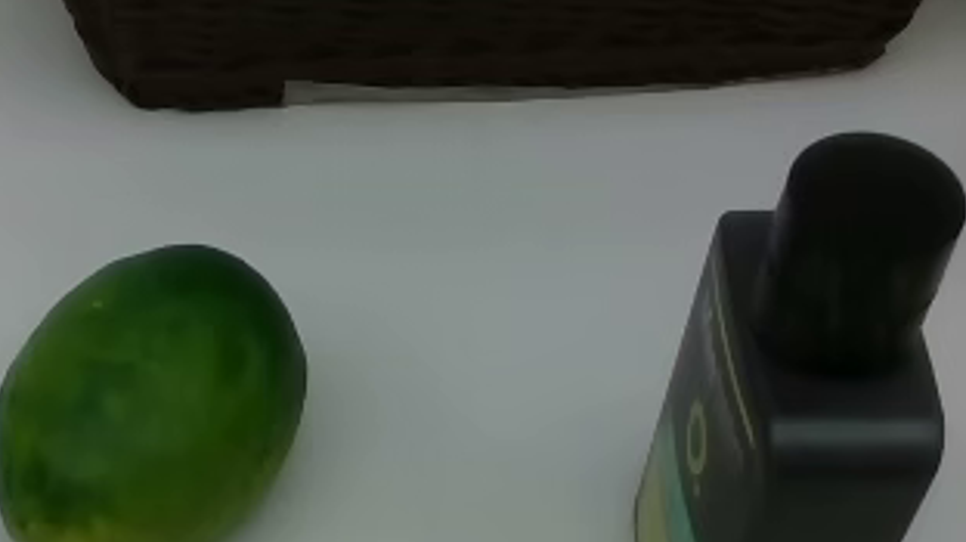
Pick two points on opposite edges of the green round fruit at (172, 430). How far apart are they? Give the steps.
Physical span ≈ 6.1 cm
Edges: (32, 336), (263, 491)
Span in the image = √((263 − 32)² + (491 − 336)²) = 278 px
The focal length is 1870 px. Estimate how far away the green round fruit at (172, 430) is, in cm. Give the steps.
Depth = focal length × physical span ÷ span in the image = 1870 × 6.1 ÷ 278 = 41.0 cm
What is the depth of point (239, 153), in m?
0.527
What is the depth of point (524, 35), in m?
0.517
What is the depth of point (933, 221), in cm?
32.7
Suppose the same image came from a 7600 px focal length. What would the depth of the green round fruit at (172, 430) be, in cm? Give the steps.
Depth = focal length × physical span ÷ span in the image = 7600 × 6.1 ÷ 278 = 166.8 cm
